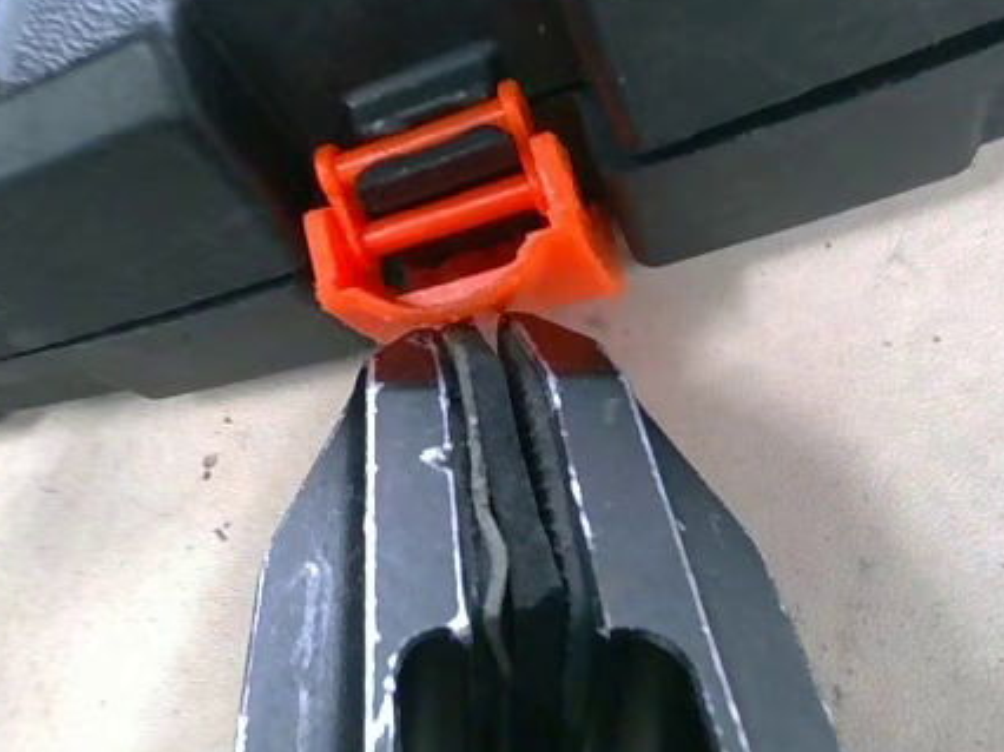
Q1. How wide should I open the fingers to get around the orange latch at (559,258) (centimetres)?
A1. 2.8cm.

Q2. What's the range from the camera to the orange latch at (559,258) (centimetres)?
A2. 9.6cm.

